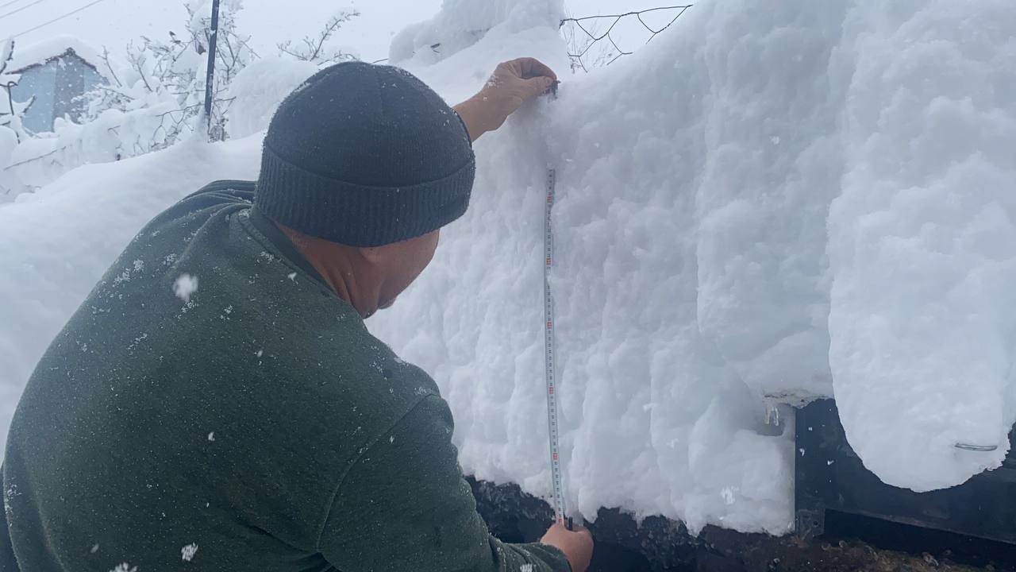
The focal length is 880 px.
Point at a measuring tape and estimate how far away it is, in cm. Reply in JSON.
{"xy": [550, 346], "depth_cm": 145.2}
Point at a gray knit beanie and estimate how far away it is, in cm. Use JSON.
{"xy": [366, 158], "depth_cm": 92.9}
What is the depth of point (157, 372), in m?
0.86
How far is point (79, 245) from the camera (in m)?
1.84
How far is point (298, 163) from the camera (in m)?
0.93
